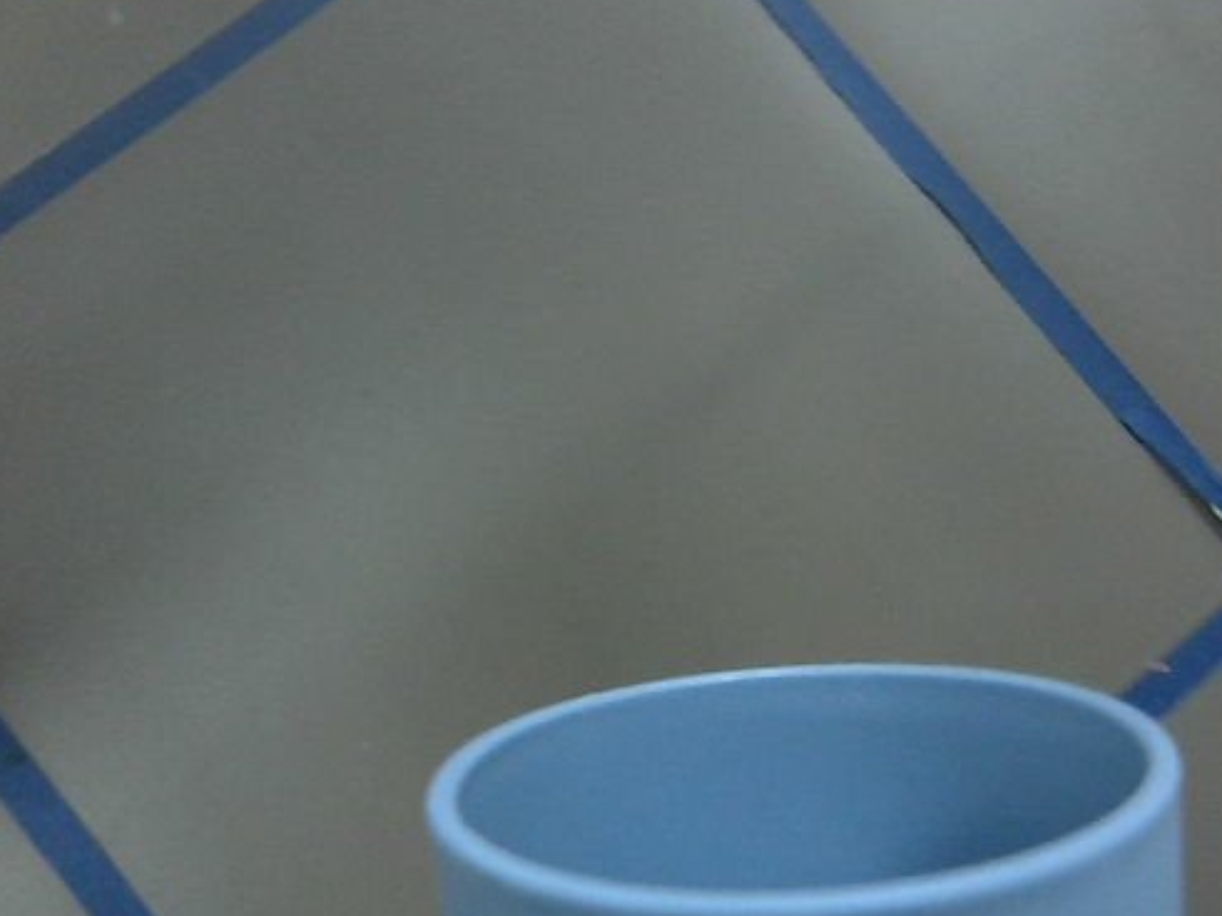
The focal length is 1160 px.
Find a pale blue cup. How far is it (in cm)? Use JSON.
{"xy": [976, 810], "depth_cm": 15.9}
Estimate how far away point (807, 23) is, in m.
0.264
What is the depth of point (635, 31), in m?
0.261
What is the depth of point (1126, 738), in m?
0.187
